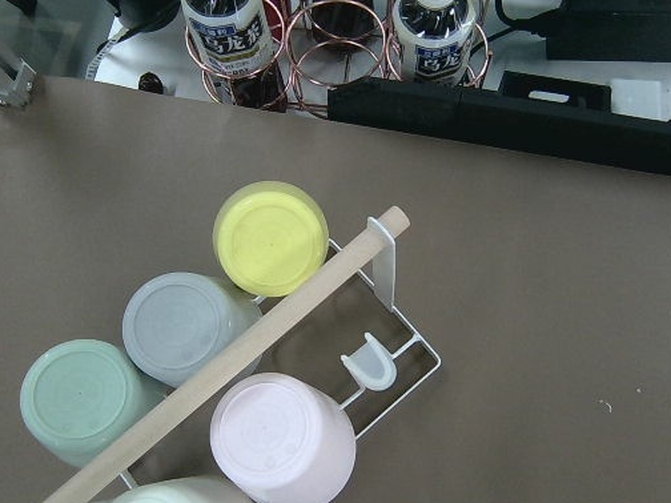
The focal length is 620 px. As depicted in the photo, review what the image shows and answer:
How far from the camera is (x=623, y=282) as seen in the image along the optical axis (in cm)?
47.3

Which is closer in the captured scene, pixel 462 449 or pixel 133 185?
pixel 462 449

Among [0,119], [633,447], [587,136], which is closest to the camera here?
[633,447]

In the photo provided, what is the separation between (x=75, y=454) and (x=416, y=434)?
236 mm

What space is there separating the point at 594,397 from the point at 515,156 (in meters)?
0.202

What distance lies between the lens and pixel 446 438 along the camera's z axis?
0.447 meters

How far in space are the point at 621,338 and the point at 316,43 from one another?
40.6 centimetres

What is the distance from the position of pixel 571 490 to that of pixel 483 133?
28.1 cm

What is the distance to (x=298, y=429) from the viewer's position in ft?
0.986

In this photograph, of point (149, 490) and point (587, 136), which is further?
point (587, 136)

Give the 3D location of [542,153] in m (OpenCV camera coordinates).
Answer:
(0.171, -0.081, 0.509)

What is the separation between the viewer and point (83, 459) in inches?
12.46

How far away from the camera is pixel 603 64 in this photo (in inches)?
25.21

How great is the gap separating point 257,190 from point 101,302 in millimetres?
217

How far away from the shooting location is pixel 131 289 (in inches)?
19.41

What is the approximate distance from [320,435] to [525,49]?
1.651 ft

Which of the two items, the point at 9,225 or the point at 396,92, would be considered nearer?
the point at 396,92

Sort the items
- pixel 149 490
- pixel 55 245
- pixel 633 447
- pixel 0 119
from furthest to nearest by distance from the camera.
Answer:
1. pixel 0 119
2. pixel 55 245
3. pixel 633 447
4. pixel 149 490

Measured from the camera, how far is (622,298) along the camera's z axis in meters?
0.470

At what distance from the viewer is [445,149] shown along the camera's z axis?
1.694ft

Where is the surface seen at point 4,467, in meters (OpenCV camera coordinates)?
(-0.243, 0.159, 0.457)

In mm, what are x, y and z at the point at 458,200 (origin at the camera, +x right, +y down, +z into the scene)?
(100, -42, 502)

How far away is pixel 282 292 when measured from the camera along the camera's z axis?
0.335 metres
